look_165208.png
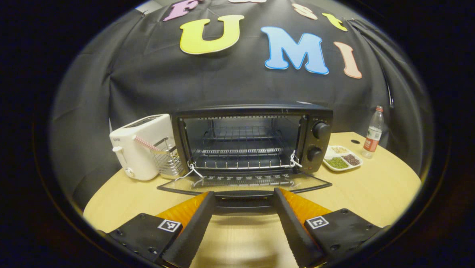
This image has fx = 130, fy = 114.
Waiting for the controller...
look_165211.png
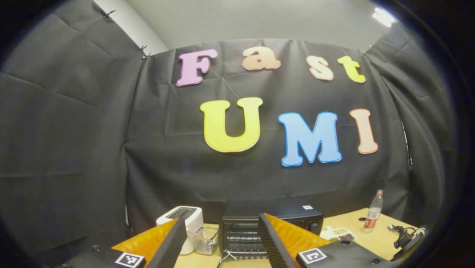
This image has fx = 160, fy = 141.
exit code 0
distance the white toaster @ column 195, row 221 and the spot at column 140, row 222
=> 0.559 m
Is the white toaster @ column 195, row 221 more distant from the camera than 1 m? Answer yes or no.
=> no
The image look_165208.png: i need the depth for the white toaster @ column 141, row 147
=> 0.269 m
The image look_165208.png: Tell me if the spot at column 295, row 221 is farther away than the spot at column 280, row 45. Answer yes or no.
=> no
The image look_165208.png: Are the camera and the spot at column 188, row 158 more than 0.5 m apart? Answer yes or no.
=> no
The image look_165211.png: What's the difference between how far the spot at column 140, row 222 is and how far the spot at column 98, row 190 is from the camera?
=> 0.212 m
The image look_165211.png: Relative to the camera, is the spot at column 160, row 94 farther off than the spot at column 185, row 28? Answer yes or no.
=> no
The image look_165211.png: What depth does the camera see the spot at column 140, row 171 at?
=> 0.807 m
